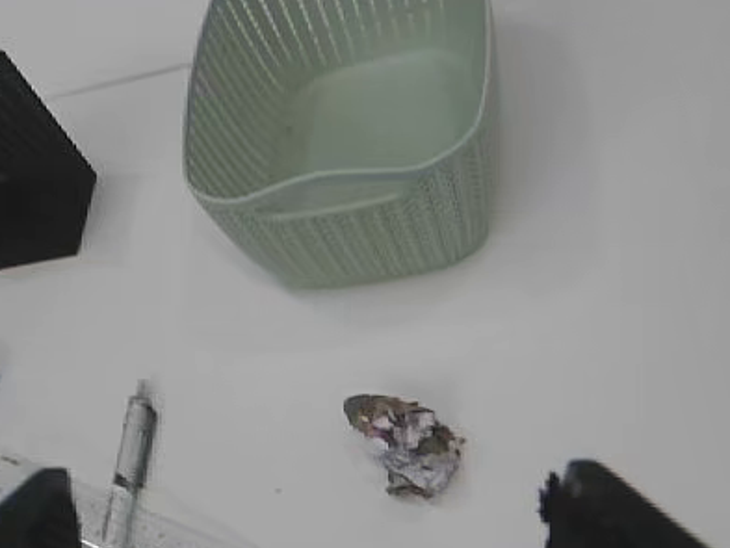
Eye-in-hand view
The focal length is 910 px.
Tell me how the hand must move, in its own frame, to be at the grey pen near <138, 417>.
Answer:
8.2 centimetres left; 17.6 centimetres down; 30.4 centimetres forward.
